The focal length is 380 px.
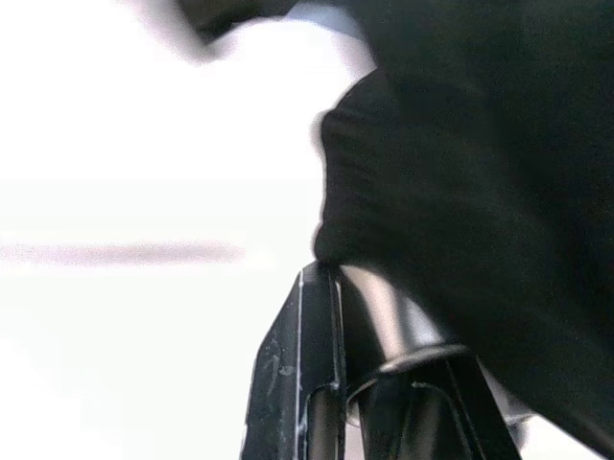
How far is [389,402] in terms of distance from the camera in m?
0.064

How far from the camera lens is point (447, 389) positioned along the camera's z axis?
0.197 feet

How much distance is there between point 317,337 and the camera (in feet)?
0.210

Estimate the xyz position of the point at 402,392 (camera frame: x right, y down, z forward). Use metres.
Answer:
(0.017, 0.028, 0.063)

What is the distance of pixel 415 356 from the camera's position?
0.063m

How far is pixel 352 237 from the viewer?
0.260 feet

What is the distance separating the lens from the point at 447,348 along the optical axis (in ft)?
0.206

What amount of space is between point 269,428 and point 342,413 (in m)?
0.011

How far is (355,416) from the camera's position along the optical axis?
7.2 cm

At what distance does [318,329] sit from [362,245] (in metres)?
0.020

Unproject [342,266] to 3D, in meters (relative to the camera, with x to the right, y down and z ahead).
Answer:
(0.008, 0.008, 0.076)

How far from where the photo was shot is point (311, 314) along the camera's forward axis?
0.068 metres

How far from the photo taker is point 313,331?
65 mm

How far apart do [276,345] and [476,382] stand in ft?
0.110

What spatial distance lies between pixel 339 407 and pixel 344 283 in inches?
0.95

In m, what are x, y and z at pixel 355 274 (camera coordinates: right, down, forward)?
(0.010, 0.009, 0.074)
